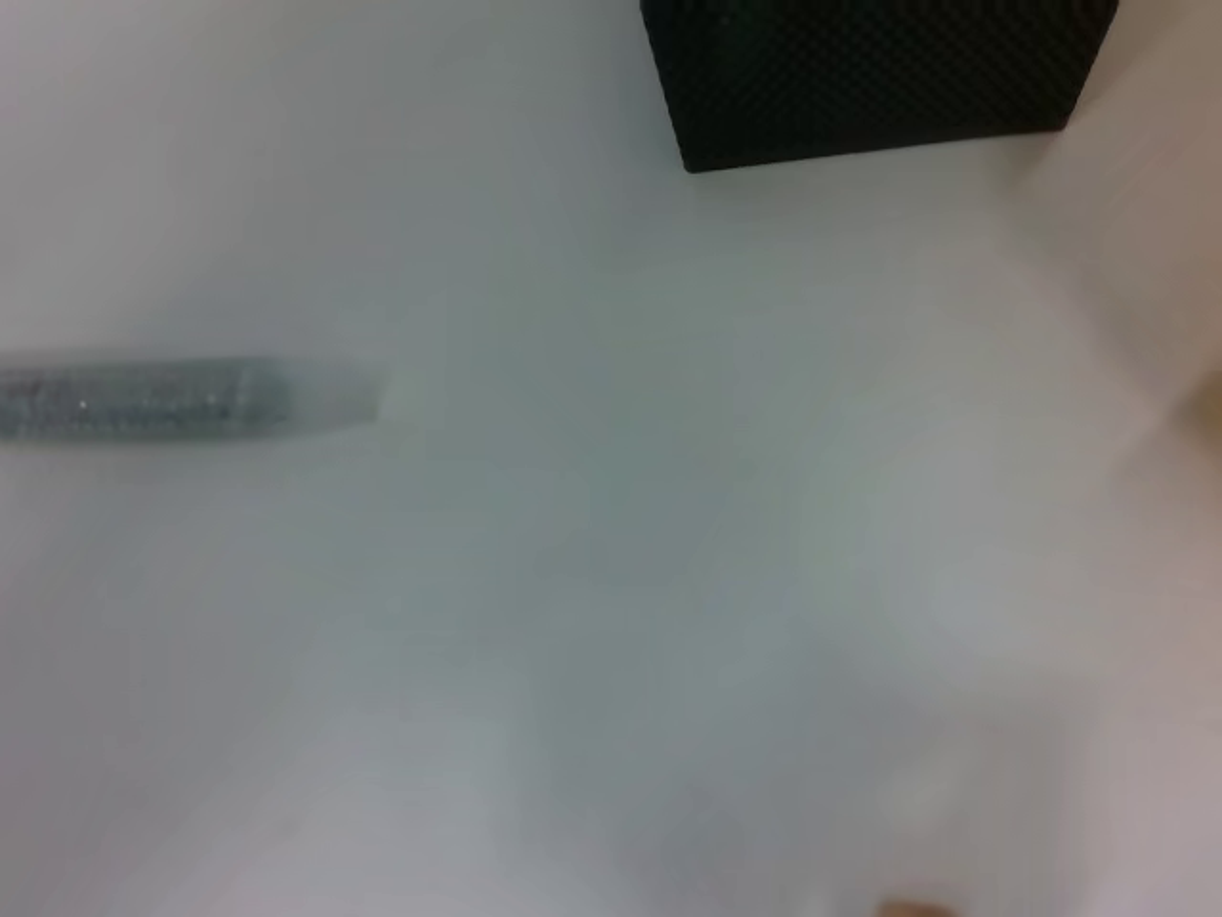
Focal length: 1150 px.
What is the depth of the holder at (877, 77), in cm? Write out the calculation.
True size ~ 7.3 cm
Edges: (663, 86), (1083, 86)
Size in pixels = 1083 - 663 = 420 px
Distance from the camera = focal length * true size / size in pixels = 1150 * 7.3 / 420 = 20.0 cm
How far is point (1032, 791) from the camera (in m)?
0.197
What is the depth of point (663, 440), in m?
0.218
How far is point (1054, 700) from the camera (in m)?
0.199
